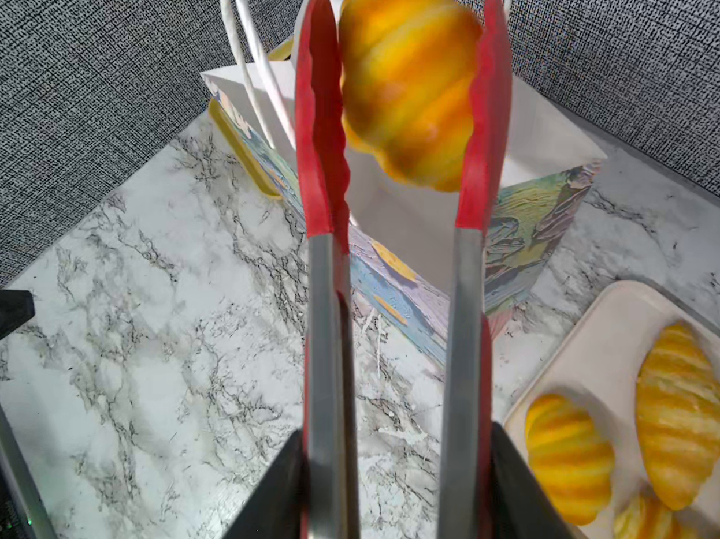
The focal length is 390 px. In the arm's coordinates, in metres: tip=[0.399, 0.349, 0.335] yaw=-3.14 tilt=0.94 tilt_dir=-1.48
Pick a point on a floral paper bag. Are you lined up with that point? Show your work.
Floral paper bag: at (542, 232)
Where the gripper would land if lowered straight down: (433, 445)
Gap right in the picture ≈ 0.074 m
Gap up in the picture ≈ 0.107 m
Picture right, in the arm's axes = (cos(yaw), sin(yaw)) = (cos(-3.14), sin(-3.14)) = (-1.000, -0.002)
Picture up, in the arm's axes = (-sin(yaw), cos(yaw)) = (0.002, -1.000)
Move = gap right × picture right + gap up × picture up = 0.074 × (-1.000, -0.002) + 0.107 × (0.002, -1.000) = (-0.074, -0.107) m
Goal = tip + move = (0.399, 0.349) + (-0.074, -0.107) = (0.325, 0.242) m
Distance to move = √((-0.074)² + (-0.107)²) = 0.130 m
Lined up (within 0.02 m)? 0.130 ≥ 0.02, so no
